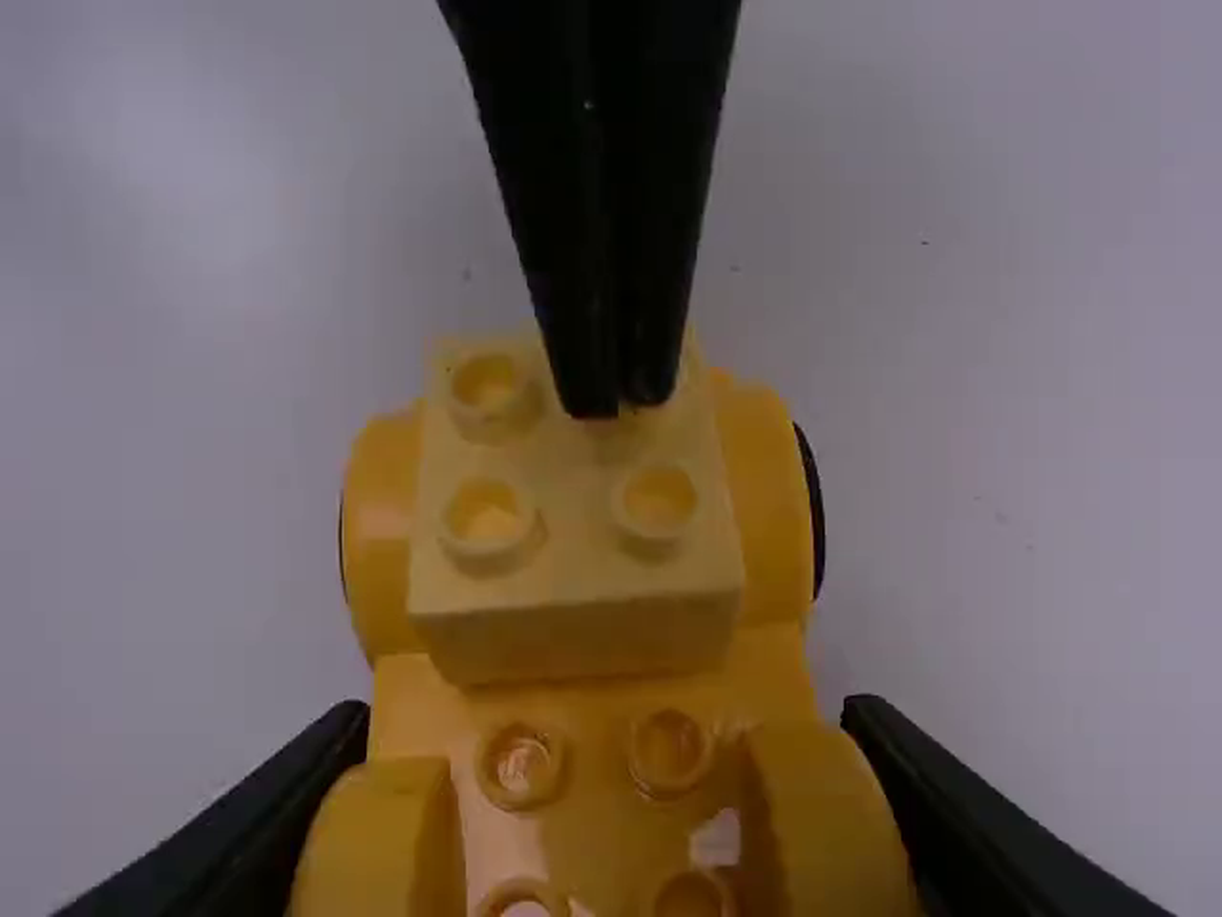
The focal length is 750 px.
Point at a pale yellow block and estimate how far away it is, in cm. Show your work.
Location: (575, 545)
Opposite edges: (415, 514), (730, 497)
Apparent size = sqrt((730 - 415)^2 + (514 - 497)^2) = 315 px
Real size ≈ 3.2 cm
Distance = focal length * real size / apparent size = 750 * 3.2 / 315 = 7.6 cm
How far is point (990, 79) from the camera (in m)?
0.186
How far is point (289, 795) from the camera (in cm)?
6.9
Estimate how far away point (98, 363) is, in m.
0.148
